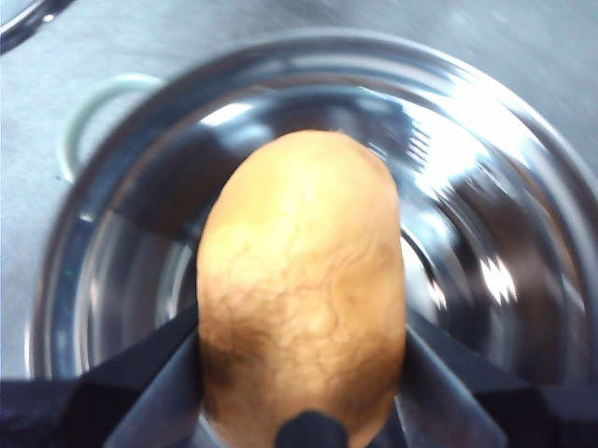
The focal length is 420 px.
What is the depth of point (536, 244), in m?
0.199
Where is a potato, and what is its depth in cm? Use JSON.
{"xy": [302, 289], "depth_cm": 8.4}
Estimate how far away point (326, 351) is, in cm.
8.3
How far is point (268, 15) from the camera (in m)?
0.354
